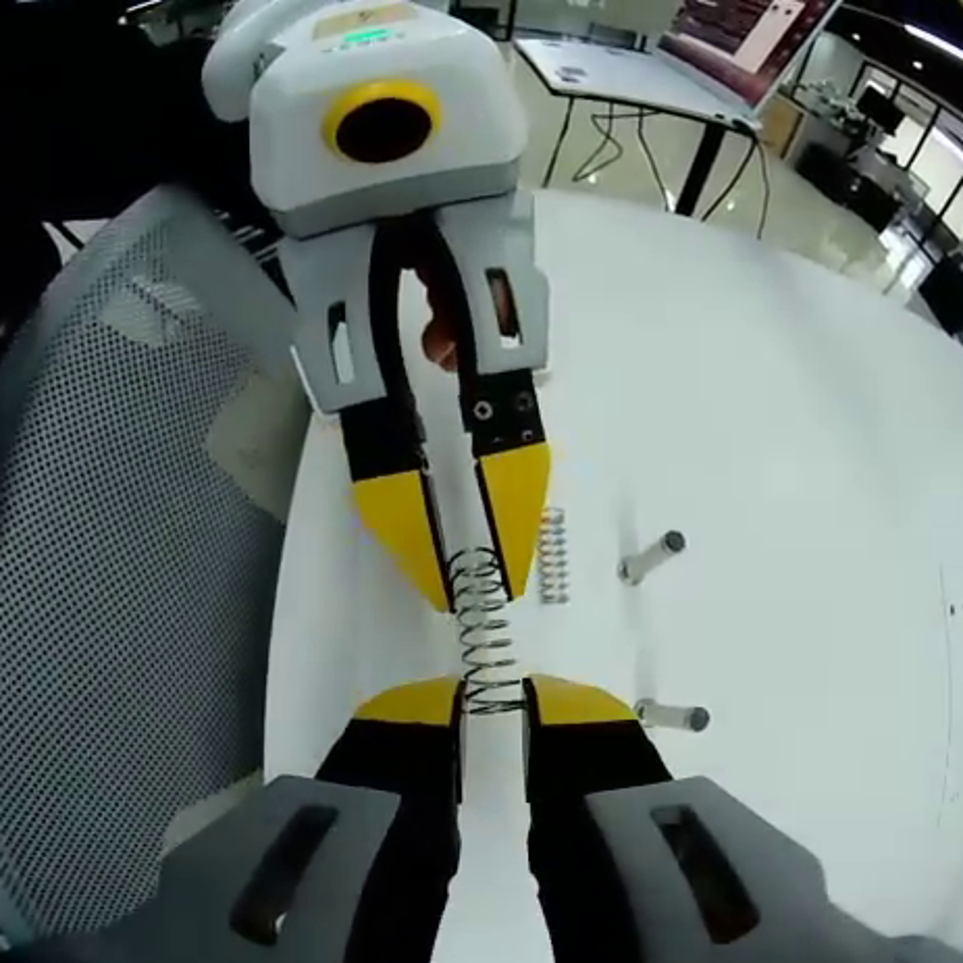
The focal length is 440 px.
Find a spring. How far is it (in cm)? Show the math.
Position in the image: (552, 552)
Endpoints: (553, 508), (553, 604)
Apparent size = 604 − 508 = 96 px
Real size ≈ 5.5 cm
Distance = focal length × real size / apparent size = 440 × 5.5 / 96 = 25.2 cm
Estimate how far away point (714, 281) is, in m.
0.37
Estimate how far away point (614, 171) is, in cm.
96.4
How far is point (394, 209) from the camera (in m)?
0.11
